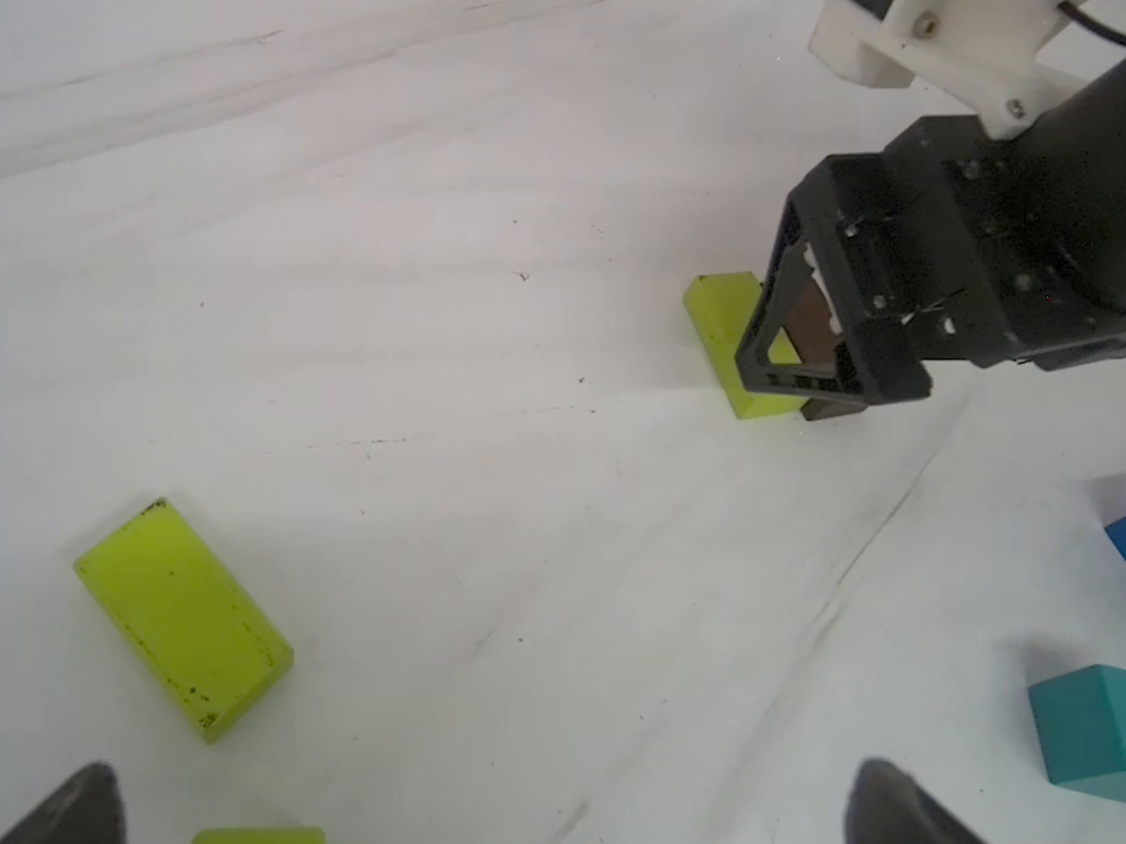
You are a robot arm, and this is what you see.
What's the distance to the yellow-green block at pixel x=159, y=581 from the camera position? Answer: 211 millimeters
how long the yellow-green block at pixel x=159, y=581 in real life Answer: 62 millimeters
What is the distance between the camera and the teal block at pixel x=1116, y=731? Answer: 229 millimeters
